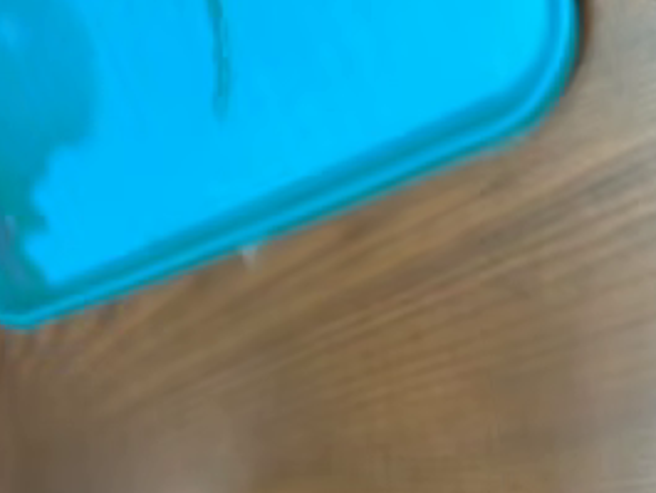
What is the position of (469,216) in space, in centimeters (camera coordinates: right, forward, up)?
(5.9, 33.1, 1.2)

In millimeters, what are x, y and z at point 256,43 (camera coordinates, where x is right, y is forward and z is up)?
(-30, 370, 90)

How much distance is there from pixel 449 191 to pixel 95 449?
302mm

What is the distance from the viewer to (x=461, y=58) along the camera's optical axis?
0.313 meters

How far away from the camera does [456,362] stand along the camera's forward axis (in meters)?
0.352

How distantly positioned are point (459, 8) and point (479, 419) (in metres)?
0.176

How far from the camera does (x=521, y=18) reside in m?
0.295

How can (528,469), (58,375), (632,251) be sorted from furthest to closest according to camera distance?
1. (58,375)
2. (528,469)
3. (632,251)

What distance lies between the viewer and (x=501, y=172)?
0.318 metres

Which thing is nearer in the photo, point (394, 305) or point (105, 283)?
point (394, 305)

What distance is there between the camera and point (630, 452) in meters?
0.314

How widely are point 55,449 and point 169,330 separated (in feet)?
0.487

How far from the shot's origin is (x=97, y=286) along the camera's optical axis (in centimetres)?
47.1

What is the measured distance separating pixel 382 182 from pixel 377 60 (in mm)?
50

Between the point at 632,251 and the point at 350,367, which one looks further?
the point at 350,367

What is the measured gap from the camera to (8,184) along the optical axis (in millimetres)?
496

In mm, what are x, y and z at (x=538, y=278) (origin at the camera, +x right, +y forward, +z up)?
(86, 319, -13)

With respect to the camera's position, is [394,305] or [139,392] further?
[139,392]

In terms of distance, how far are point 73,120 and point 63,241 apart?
72 mm

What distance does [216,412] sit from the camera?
44.8cm

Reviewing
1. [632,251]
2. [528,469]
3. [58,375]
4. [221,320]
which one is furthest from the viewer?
[58,375]

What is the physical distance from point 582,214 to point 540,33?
0.070 meters

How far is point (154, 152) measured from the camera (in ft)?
1.390
